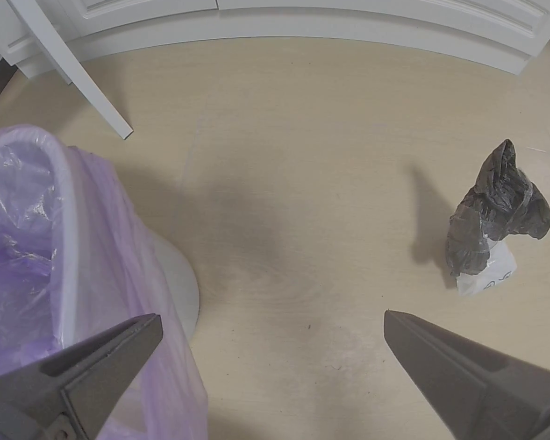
> Pixel (484,178) further away than pixel (269,163)?
(a) No
(b) Yes
a
> I'm wondering how far pixel (484,178) is from pixel (448,145).
(a) 7.8 in
(b) 5.3 in
a
> Guess how far pixel (293,20) is from the lens.
(a) 9.2 in
(b) 16.8 in
b
> What's the distance from my viewpoint to pixel (337,9)?
(a) 31.8 in
(b) 15.3 in
b
> Quick check: how far is pixel (337,9) from pixel (293,20)?
(a) 7.5 in
(b) 2.0 in
(c) 14.6 in
(d) 3.9 in
d
> Tell me if pixel (413,290) is farther away than pixel (448,145).
(a) Yes
(b) No
b
> Need depth of pixel (203,188) from the camera.
(a) 7.2 in
(b) 3.7 in
(c) 1.8 in
(d) 14.4 in
d
> From pixel (413,290), how far is pixel (203,188)?
(a) 23.1 in
(b) 13.3 in
b
